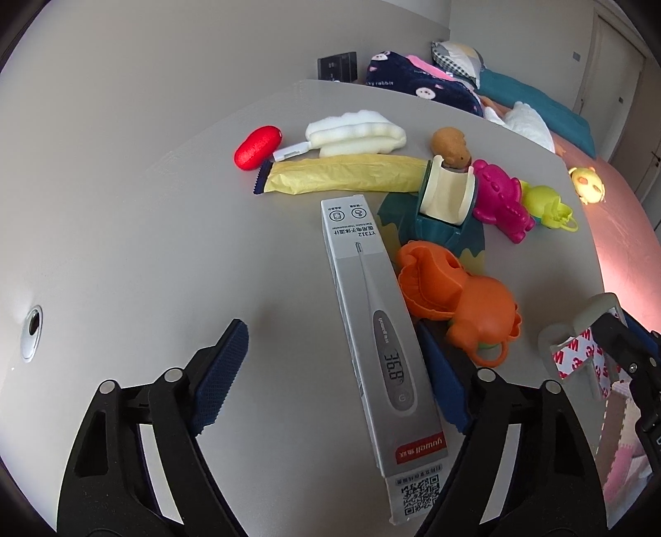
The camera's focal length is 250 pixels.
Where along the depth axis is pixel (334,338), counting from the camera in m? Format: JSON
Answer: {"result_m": 0.124}
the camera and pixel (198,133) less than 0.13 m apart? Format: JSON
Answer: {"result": false}
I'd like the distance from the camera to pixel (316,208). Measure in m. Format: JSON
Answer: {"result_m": 0.178}
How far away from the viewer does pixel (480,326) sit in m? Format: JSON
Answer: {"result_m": 0.097}
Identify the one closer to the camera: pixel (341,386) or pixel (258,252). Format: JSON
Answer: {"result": "pixel (341,386)"}
